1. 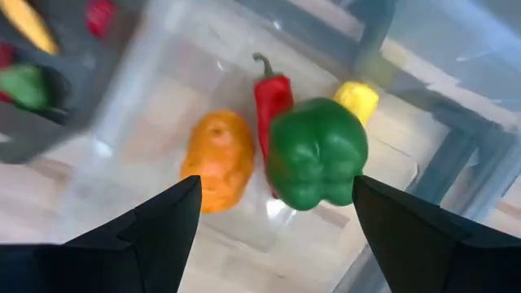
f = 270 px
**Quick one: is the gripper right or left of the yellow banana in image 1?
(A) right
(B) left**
(A) right

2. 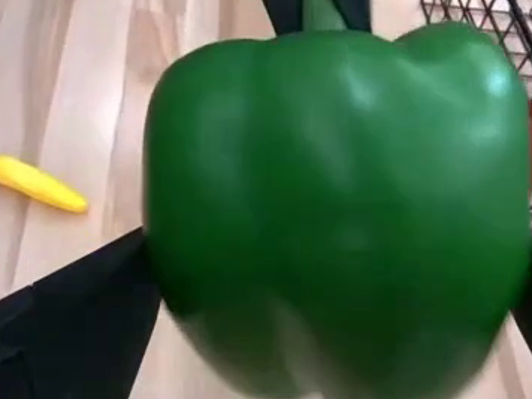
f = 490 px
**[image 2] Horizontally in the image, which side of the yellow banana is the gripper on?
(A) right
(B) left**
(A) right

